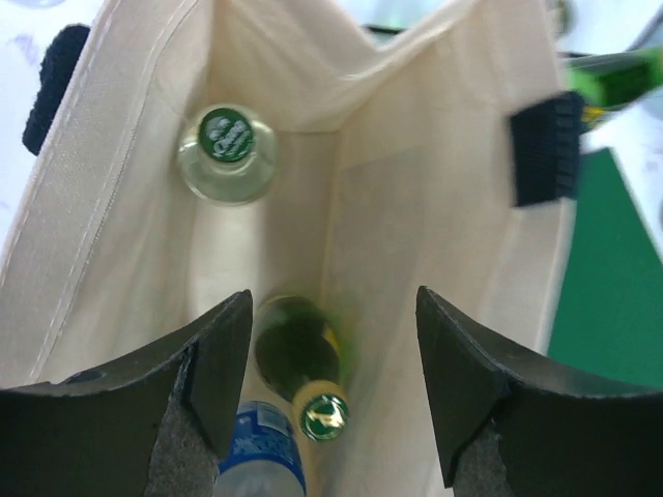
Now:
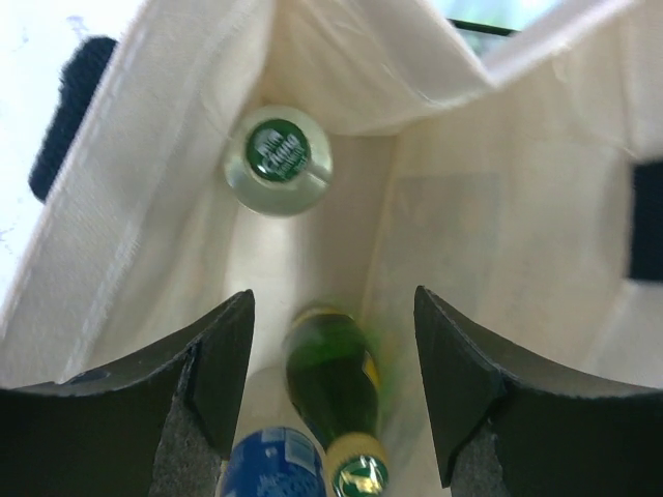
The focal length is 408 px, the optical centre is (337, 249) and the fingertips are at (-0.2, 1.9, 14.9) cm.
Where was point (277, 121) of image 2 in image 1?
[225, 110]
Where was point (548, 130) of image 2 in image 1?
[450, 102]
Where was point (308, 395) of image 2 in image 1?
[275, 367]
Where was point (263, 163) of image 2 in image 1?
[214, 146]
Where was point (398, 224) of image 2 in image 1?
[346, 210]
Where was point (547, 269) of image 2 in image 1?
[462, 218]
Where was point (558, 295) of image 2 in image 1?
[471, 235]
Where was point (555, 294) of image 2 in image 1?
[469, 235]
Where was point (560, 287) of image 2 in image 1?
[472, 228]
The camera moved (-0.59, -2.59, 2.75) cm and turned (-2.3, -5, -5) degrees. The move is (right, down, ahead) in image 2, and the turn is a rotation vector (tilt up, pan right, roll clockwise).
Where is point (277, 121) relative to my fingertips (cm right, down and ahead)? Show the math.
Match in image 1: (225, 110)
Lens distortion: small
With the camera's turn undone = (225, 110) rotated by (2.3, 5, 5) degrees = (274, 87)
Parallax in y = 87 − 121 = -34 px
Pixels from centre = 87 − 249 = -162 px
Depth = (focal length × move down − pixels from centre × move ahead) ÷ parallax = (408 × (-2.59) − (-162) × 2.75) ÷ (-34) = (-1056.72 − (-445.5)) ÷ (-34) = -611.22 ÷ (-34) = 18.0 cm
Right of the camera = (x − centre x) × depth ÷ focal length = (277 − 337) × 18.0 ÷ 408 = -2.6 cm
Down from the camera = (y − centre y) × depth ÷ focal length = (121 − 249) × 18.0 ÷ 408 = -5.6 cm
Offset = (right, down, depth) − fingertips = (-2.6, -5.6, 18.0) − (-0.2, 1.9, 14.9) = (-2.4, -7.5, 3.1) cm
Is that point where the fingertips would close? no
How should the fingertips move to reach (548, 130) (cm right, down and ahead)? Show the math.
Match in image 1: (450, 102)
Lens distortion: small
With the camera's turn undone = (450, 102) rotated by (2.3, 5, 5) degrees = (505, 91)
Parallax in x = 505 − 548 = -43 px
Pixels from centre = 505 − 337 = 168 px
Depth = (focal length × move right − pixels from centre × move ahead) ÷ parallax = (408 × (-0.59) − 168 × 2.75) ÷ (-43) = (-240.72 − 462) ÷ (-43) = -702.72 ÷ (-43) = 16.3 cm
Right of the camera = (x − centre x) × depth ÷ focal length = (548 − 337) × 16.3 ÷ 408 = 8.4 cm
Down from the camera = (y − centre y) × depth ÷ focal length = (130 − 249) × 16.3 ÷ 408 = -4.8 cm
Offset = (right, down, depth) − fingertips = (8.4, -4.8, 16.3) − (-0.2, 1.9, 14.9) = (8.6, -6.7, 1.4) cm
Is that point where the fingertips would close? no
